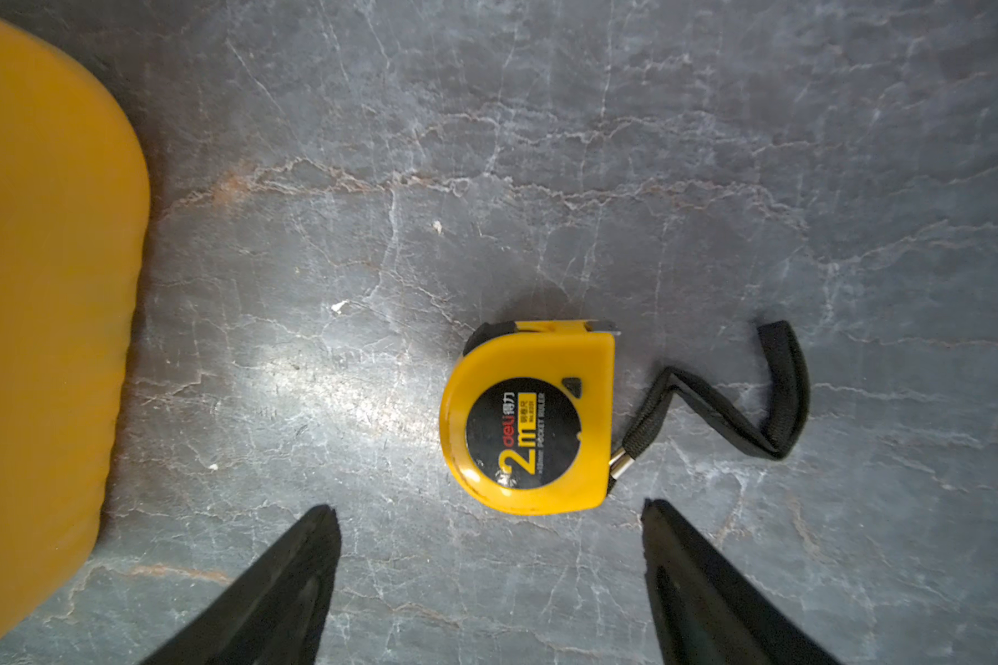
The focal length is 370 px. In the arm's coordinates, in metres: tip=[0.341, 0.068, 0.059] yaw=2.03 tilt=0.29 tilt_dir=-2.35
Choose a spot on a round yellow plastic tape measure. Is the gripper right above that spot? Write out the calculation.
Round yellow plastic tape measure: at (525, 414)
Going straight down, the gripper lands at: (496, 478)
Error right in the picture ≈ 0.008 m
Error up in the picture ≈ 0.022 m
Picture right, in the arm's axes = (cos(yaw), sin(yaw)) = (cos(2.03), sin(2.03)) = (-0.443, 0.896)
Picture up, in the arm's axes = (-sin(yaw), cos(yaw)) = (-0.896, -0.443)
Move = error right × picture right + error up × picture up = 0.008 × (-0.443, 0.896) + 0.022 × (-0.896, -0.443) = (-0.023, -0.003) m
New position = tip + move = (0.341, 0.068) + (-0.023, -0.003) = (0.318, 0.065) m
Distance to move = √((-0.023)² + (-0.003)²) = 0.023 m
Lined up (within 0.02 m)? 0.023 ≥ 0.02, so no
